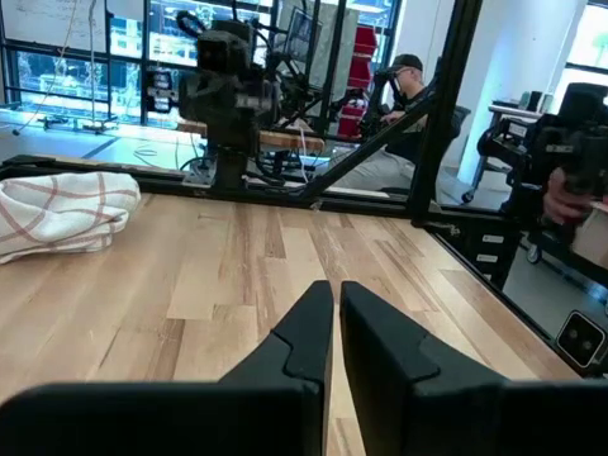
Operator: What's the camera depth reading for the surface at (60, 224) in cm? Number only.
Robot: 45
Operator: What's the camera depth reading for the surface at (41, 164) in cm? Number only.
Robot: 77
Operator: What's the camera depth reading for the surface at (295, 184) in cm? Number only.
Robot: 79
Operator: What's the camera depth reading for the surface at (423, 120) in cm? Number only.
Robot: 79
